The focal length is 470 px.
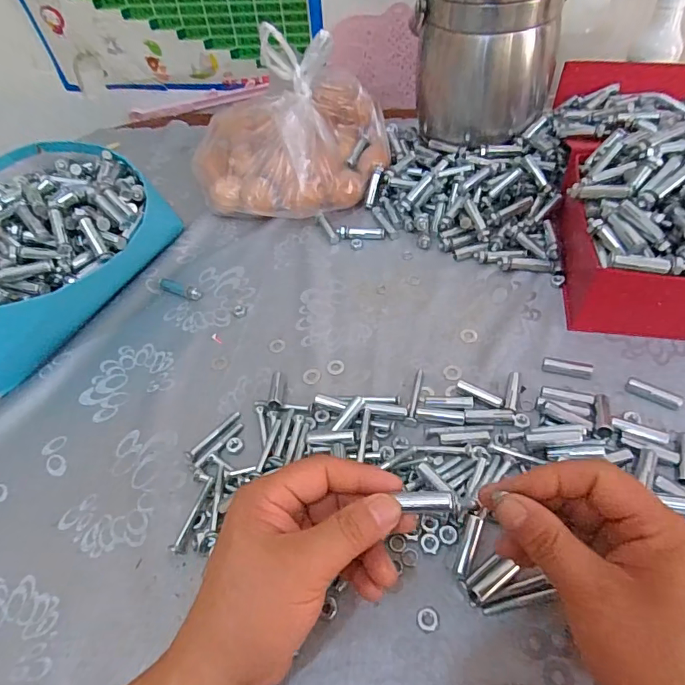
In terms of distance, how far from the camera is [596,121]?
0.53m

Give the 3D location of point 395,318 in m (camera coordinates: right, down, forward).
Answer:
(0.053, -0.024, 0.468)

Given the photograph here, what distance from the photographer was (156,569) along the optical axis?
33.1 cm

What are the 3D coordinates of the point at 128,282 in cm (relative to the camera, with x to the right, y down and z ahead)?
(-24.1, -6.7, 52.7)

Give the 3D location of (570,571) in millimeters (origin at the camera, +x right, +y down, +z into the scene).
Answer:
(107, 107, 220)

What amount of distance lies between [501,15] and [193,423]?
52.0cm

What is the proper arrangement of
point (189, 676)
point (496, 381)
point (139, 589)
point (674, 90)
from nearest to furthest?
point (189, 676)
point (139, 589)
point (496, 381)
point (674, 90)

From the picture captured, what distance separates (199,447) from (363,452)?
0.14m

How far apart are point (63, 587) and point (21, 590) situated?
0.03m

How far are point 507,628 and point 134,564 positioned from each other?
258 millimetres

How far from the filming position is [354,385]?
1.377 ft

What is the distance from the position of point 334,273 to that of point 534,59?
330 mm

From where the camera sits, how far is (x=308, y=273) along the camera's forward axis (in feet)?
1.70

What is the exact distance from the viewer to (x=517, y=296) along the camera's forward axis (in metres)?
0.47

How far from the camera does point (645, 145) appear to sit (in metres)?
0.42

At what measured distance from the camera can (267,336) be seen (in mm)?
466

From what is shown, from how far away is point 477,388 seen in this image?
39.7cm

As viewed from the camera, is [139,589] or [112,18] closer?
[139,589]

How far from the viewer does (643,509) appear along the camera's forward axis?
0.22 m

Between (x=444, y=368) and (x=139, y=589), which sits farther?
(x=444, y=368)

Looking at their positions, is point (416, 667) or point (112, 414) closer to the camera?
point (416, 667)

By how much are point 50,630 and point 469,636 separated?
27.8 centimetres

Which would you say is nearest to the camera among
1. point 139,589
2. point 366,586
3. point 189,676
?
point 189,676
